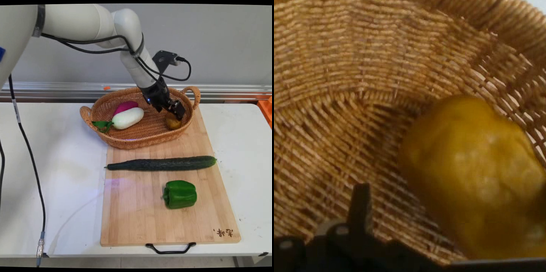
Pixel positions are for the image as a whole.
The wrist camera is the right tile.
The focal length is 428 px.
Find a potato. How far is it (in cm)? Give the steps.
Position in the image: (480, 178)
Edges: (436, 222), (534, 153)
Size in the image = sqrt((534 - 436)**2 + (222 - 153)**2) = 120 px
Actual size ~ 5.4 cm
Distance from the camera = focal length * actual size / size in the image = 428 * 5.4 / 120 = 19.3 cm
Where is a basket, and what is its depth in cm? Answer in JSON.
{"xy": [278, 92], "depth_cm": 22.1}
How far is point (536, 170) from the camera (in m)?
0.19
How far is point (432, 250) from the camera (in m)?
0.23
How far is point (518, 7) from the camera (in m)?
0.19
